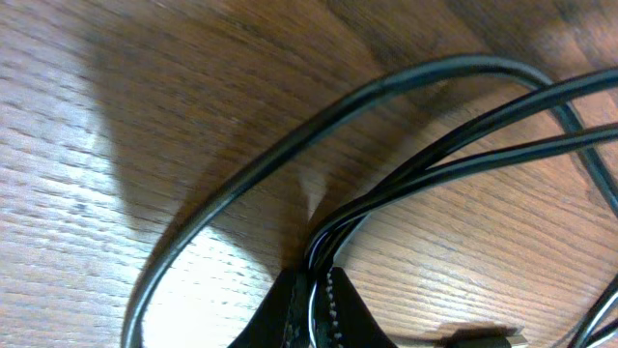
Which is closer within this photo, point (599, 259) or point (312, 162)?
point (312, 162)

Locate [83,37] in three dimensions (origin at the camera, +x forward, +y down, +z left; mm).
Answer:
(54, -24, 40)

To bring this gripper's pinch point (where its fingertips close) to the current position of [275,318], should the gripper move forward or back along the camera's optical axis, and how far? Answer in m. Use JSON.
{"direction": "back", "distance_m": 0.032}

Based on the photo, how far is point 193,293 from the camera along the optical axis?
88 mm

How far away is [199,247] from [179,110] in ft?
0.120

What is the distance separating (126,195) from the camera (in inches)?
2.76

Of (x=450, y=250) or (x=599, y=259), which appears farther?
(x=599, y=259)

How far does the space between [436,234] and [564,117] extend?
0.047m

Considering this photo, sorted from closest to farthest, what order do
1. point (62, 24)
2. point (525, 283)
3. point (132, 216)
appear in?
point (62, 24), point (132, 216), point (525, 283)

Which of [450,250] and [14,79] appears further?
[450,250]

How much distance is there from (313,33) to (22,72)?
5.3 cm

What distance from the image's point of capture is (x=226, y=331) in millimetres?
99

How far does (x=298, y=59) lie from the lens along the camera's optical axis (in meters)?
0.064

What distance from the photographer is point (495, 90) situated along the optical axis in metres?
0.077

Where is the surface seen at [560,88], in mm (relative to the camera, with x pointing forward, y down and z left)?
(77, -21, -62)

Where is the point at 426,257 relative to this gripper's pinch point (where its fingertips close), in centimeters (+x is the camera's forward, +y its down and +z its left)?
(0.6, -0.7, -3.8)

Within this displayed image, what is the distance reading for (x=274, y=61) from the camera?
63 millimetres

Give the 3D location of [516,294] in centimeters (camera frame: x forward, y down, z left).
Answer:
(12.4, 4.8, -8.2)

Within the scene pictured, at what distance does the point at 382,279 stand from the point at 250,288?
43 mm

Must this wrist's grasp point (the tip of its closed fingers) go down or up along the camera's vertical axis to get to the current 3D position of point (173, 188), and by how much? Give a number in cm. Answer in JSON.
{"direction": "up", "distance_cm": 3.0}

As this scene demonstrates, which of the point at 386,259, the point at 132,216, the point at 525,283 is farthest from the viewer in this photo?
the point at 525,283

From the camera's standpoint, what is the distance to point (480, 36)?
69 mm

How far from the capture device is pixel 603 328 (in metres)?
0.155

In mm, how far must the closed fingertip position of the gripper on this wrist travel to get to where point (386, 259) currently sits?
26

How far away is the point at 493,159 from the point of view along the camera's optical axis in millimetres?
83

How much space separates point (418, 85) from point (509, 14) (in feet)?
0.079

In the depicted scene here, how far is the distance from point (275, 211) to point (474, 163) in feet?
0.176
